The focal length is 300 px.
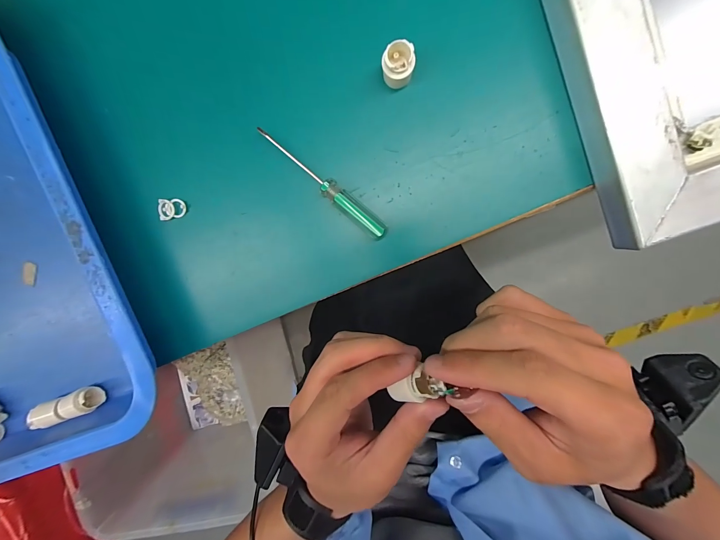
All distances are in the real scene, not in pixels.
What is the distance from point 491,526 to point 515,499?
0.031m

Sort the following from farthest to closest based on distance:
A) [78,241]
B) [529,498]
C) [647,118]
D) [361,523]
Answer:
[529,498] > [361,523] > [78,241] > [647,118]

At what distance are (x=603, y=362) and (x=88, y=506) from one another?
1.073 m

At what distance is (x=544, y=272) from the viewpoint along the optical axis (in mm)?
993

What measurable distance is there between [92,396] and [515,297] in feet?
1.114

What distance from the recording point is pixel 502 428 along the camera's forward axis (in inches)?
5.65

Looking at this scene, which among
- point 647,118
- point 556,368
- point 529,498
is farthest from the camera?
point 529,498

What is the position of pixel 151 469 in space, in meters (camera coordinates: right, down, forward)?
(-0.590, 0.563, 0.860)

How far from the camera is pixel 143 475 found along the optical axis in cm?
84.0

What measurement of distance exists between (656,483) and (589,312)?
964mm

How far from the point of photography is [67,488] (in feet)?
2.292

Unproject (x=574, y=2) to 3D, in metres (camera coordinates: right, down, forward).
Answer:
(0.128, -0.159, 0.181)

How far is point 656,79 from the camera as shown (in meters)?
0.185

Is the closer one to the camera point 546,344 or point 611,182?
point 546,344

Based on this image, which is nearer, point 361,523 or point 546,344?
point 546,344

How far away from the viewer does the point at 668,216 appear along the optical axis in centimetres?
19.2

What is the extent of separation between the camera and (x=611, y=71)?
18.6 centimetres

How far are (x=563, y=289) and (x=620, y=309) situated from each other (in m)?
0.160

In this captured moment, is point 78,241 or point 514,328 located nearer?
point 514,328

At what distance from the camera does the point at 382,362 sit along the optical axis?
159mm

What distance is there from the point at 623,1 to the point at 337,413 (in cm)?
28.7

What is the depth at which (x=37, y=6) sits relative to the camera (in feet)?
0.749

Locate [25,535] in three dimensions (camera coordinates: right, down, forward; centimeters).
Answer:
(-73.4, 58.1, 66.7)
